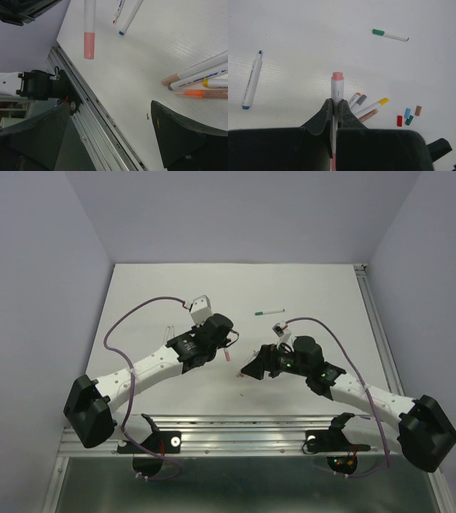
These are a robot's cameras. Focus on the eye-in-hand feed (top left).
To grasp the pink cap at (89, 45), the gripper must open about 11 millimeters.
The object referred to as the pink cap at (89, 45) is roughly 30 millimeters long.
Relative to the camera, the pink cap at (89, 45) sits at a depth of 161 millimeters.
